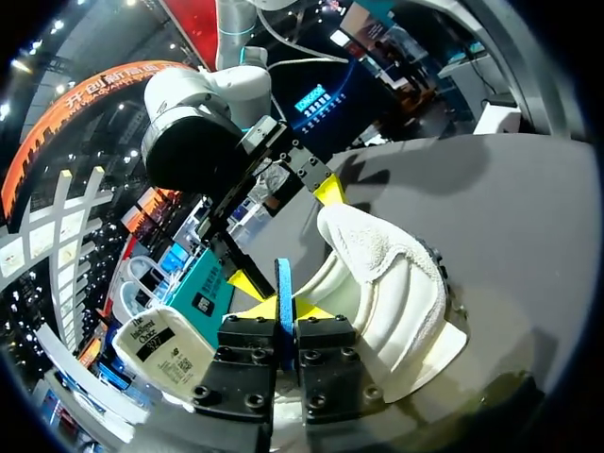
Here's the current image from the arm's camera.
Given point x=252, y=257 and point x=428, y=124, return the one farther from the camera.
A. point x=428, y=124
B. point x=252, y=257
A
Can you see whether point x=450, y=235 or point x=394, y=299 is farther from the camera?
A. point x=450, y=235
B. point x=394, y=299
A
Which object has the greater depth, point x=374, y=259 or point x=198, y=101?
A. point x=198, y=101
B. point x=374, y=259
A
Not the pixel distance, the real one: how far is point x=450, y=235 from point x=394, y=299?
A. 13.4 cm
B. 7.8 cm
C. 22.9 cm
A
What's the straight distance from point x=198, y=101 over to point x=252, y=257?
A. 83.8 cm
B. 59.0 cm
B
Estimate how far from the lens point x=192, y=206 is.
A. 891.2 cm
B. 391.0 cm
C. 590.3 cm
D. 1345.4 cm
C
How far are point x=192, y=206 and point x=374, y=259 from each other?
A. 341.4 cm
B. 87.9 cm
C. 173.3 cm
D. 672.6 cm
D
